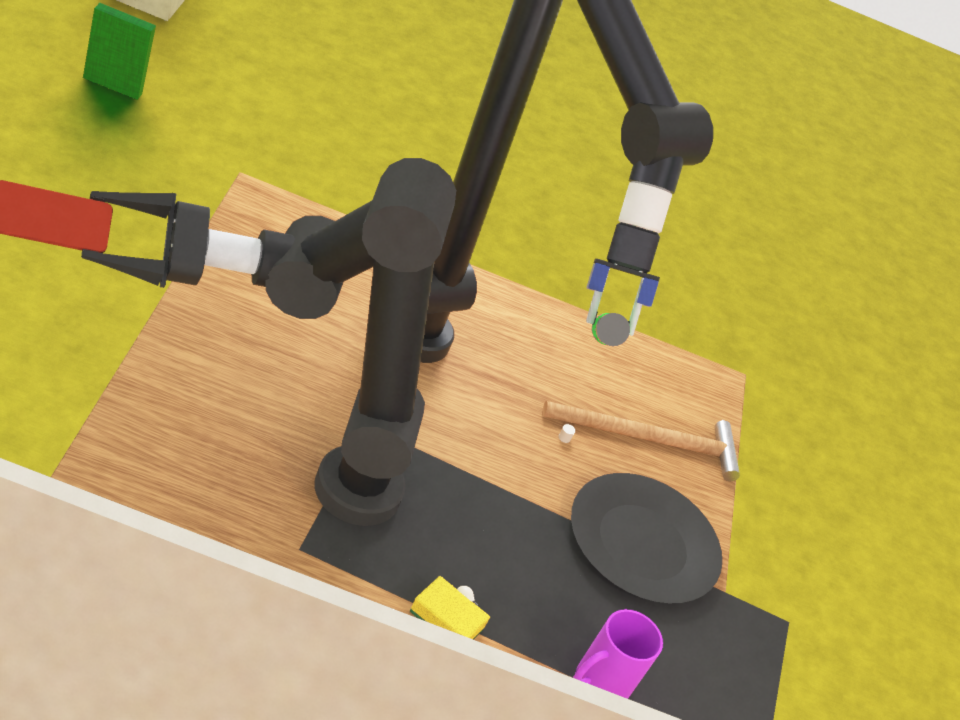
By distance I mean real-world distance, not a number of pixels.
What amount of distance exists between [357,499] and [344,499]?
0.061ft

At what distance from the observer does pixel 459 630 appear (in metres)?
1.89

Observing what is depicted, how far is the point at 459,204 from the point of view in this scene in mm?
2108

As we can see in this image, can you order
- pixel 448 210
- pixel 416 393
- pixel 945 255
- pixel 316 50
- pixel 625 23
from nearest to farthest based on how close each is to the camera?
1. pixel 448 210
2. pixel 625 23
3. pixel 416 393
4. pixel 316 50
5. pixel 945 255

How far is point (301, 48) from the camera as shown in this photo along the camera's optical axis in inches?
179.53

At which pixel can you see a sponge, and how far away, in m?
[449,609], 1.909 m

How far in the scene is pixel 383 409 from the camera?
6.175 ft

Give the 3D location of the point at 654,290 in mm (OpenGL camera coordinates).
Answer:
(224, 89, -1858)

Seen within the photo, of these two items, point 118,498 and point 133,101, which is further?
point 133,101

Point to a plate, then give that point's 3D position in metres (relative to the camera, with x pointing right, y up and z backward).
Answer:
(646, 538), at (0.248, -0.266, -2.158)

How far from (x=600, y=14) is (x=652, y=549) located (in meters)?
0.79

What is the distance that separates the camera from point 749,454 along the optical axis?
3.87m

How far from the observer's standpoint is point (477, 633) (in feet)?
6.30

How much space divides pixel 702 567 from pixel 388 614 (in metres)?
0.89

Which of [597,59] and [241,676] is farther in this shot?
[597,59]

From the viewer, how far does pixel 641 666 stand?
73.14 inches

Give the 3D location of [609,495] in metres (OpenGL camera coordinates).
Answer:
(0.196, -0.205, -2.188)

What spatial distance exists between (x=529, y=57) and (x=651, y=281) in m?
0.36

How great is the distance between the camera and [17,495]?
1.34 metres
